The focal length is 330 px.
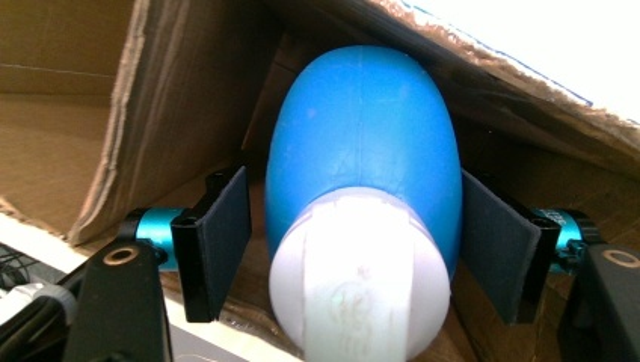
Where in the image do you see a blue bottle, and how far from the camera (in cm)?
(361, 142), 7.9 cm

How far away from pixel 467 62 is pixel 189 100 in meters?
0.10

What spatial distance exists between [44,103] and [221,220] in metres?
0.15

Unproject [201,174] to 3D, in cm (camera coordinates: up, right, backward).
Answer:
(0.4, -6.7, -18.4)

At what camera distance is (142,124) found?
0.316 ft

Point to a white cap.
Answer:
(358, 278)

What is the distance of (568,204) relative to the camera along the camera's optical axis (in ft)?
0.43

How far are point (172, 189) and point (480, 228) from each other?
12.7 centimetres

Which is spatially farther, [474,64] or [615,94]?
[615,94]

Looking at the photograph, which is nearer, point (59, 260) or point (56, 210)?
point (56, 210)

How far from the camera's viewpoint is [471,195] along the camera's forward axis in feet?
0.30

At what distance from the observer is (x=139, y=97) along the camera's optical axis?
88 millimetres

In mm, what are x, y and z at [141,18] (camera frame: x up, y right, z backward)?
(38, -42, -76)

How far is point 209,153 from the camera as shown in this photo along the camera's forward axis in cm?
18.2

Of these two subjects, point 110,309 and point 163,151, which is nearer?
point 110,309

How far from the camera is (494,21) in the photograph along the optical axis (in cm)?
21.1

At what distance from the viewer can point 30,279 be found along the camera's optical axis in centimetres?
120.1

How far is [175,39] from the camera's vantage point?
9.5cm

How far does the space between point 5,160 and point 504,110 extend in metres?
0.18
